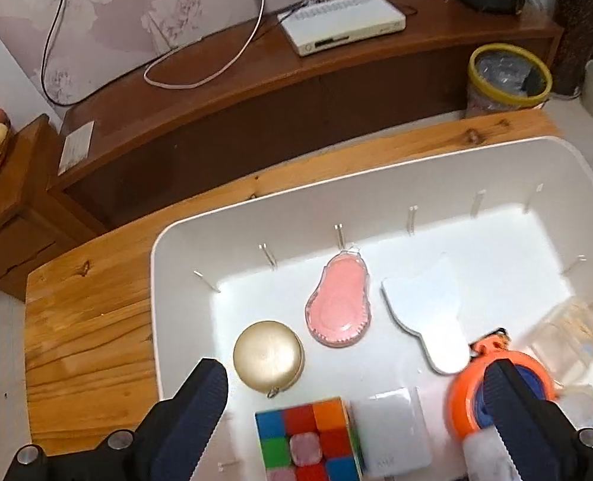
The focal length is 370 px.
Prompt: Which is further off, the gold round tin at (267,354) or the spot at pixel (461,411)? Reply in plain English.
Response: As for the gold round tin at (267,354) and the spot at pixel (461,411), the farther away is the gold round tin at (267,354).

Prompt: Which is further off, the white tray at (470,166) or the colour cube at (310,447)? Reply in plain English.
Response: As for the white tray at (470,166) and the colour cube at (310,447), the farther away is the white tray.

Prompt: Which is further off, the spot at pixel (542,235) or the white flat box at (393,429)? Reply in plain English.
Response: As for the spot at pixel (542,235) and the white flat box at (393,429), the farther away is the spot at pixel (542,235).

Prompt: Which is further off, the spot at pixel (163,443) or the spot at pixel (355,392)? Reply in plain English.
Response: As for the spot at pixel (163,443) and the spot at pixel (355,392), the farther away is the spot at pixel (355,392).

Prompt: Which is further off, the spot at pixel (511,93) or the spot at pixel (434,467)? Reply in plain English.
Response: As for the spot at pixel (511,93) and the spot at pixel (434,467), the farther away is the spot at pixel (511,93).

Prompt: For this image, determine the depth of the spot at pixel (222,258). Reply in plain English.
Response: Judging by eye, the spot at pixel (222,258) is 0.280 m from the camera.

Prompt: Kindly provide the distance between the gold round tin at (267,354) and the white flat box at (393,429). Reply in plain English.
Response: The estimated distance from the white flat box at (393,429) to the gold round tin at (267,354) is 0.103 m.

